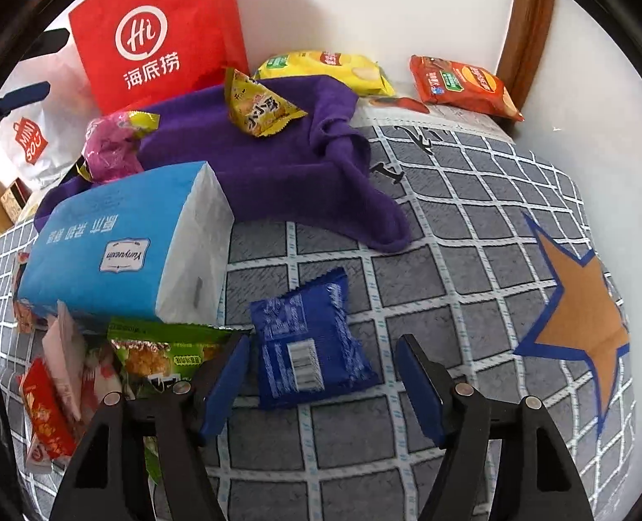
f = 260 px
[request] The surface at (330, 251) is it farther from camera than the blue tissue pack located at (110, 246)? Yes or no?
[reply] Yes.
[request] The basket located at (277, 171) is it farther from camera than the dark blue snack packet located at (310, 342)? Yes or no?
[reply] Yes.
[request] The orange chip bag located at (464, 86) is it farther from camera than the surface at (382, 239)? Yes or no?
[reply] Yes.
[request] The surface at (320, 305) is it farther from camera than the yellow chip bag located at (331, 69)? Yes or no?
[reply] No.
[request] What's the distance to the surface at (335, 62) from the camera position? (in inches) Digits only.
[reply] 10.8
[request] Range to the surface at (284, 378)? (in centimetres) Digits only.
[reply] 10.5
